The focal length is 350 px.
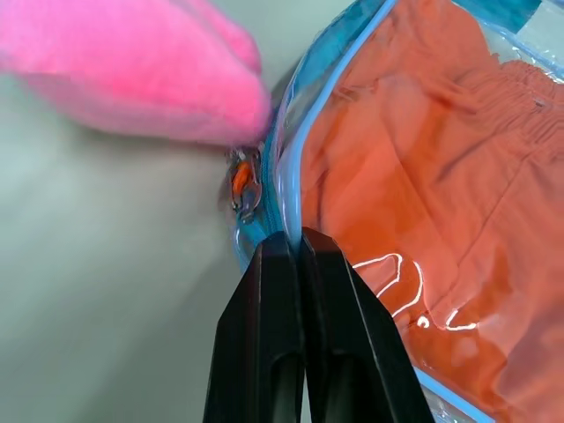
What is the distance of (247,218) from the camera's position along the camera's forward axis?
0.115m

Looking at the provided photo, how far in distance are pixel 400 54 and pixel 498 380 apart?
128 mm

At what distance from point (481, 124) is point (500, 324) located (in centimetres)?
9.3

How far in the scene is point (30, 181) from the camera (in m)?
0.146

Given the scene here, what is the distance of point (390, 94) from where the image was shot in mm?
137

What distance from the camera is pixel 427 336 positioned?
4.21 inches

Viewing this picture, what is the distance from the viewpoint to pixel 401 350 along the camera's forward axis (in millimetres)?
61

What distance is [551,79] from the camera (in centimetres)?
17.6

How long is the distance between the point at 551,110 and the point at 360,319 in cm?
16.8

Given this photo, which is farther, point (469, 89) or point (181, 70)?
point (469, 89)

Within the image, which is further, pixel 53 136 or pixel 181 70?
pixel 53 136

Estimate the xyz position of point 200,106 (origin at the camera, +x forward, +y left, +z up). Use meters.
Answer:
(0.114, 0.025, 0.035)

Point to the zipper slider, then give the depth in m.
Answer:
(240,188), 0.121 m

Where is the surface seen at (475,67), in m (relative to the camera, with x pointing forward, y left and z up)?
(0.169, -0.098, 0.071)

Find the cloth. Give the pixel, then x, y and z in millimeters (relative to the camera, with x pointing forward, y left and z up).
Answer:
(415, 177), at (130, -52, 13)

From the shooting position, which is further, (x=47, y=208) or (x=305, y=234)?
(x=47, y=208)

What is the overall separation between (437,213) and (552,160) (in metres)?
0.073

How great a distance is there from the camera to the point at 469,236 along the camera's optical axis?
0.127 meters

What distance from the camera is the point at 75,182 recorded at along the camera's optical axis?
0.495 ft
